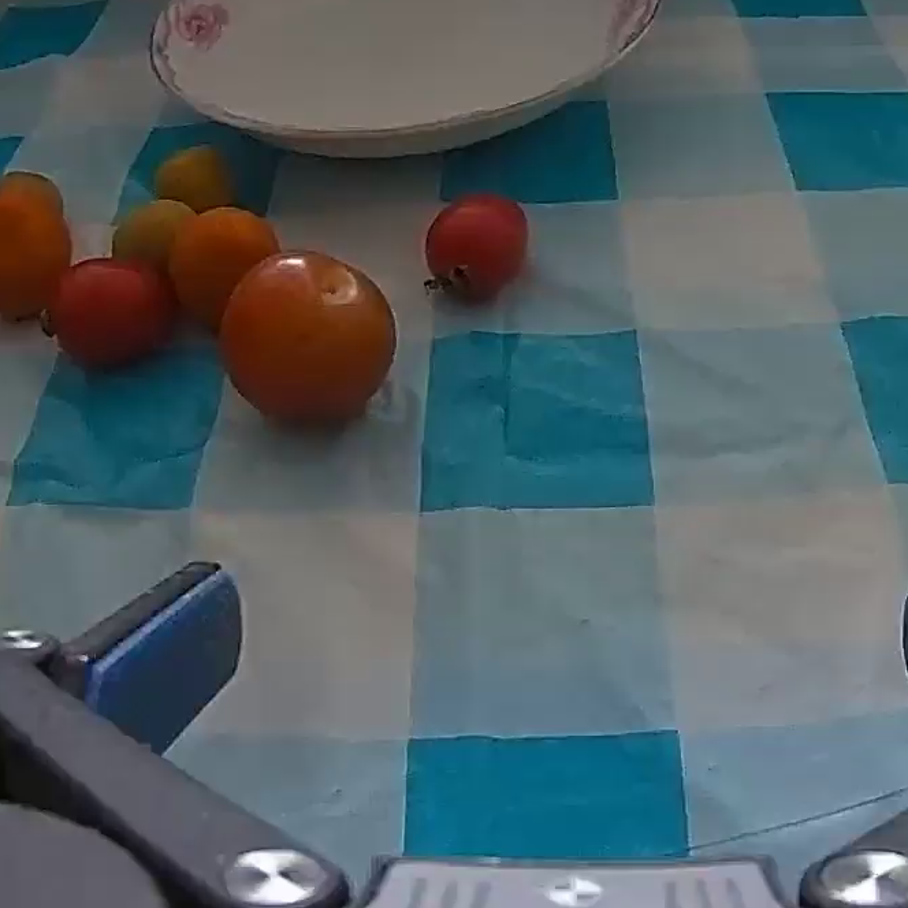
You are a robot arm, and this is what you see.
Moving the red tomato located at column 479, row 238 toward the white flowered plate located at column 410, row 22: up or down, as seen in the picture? up
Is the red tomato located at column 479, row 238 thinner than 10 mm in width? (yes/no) no
